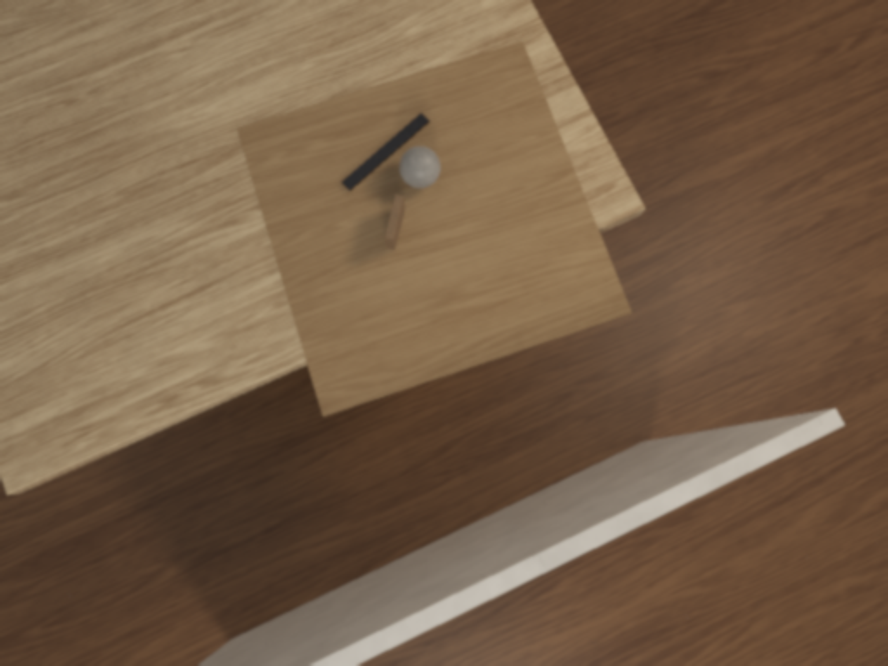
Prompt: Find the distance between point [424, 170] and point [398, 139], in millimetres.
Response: 92

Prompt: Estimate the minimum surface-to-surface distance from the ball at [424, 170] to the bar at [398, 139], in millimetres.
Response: 28

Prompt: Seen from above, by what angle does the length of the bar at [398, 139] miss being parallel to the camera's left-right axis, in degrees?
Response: 44

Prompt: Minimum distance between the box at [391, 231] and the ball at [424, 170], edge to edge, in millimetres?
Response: 26

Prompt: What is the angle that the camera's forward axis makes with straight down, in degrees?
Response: 12

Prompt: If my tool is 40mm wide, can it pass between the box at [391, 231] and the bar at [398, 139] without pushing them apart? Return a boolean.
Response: true

